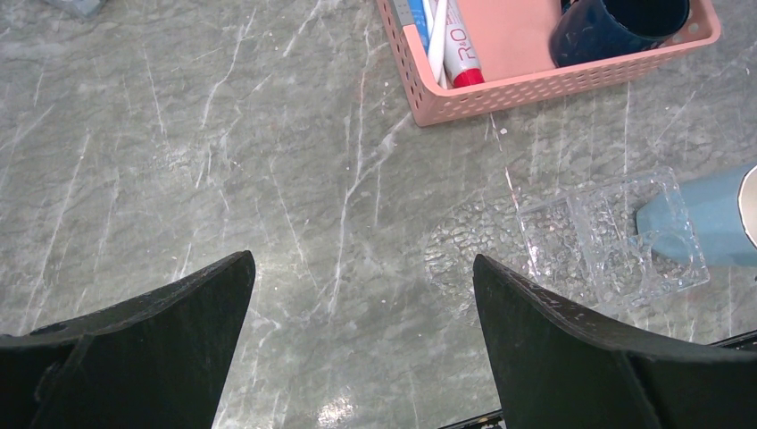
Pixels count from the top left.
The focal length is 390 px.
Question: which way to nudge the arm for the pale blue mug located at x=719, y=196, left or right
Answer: right

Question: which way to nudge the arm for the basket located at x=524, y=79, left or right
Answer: right

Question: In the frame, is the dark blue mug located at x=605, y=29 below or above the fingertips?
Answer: above

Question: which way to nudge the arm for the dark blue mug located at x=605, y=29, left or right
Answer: right

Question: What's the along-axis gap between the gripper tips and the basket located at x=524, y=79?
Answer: ~20.4 cm

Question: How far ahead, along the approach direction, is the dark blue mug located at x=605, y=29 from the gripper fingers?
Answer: ~26.6 cm

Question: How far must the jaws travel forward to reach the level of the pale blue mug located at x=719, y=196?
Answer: ~12.2 cm

